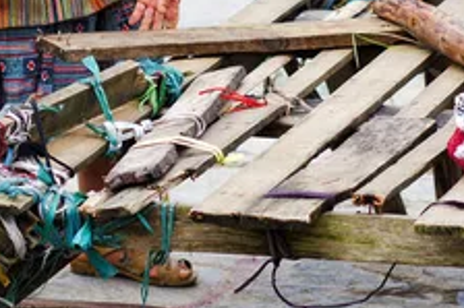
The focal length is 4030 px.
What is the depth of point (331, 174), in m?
5.77
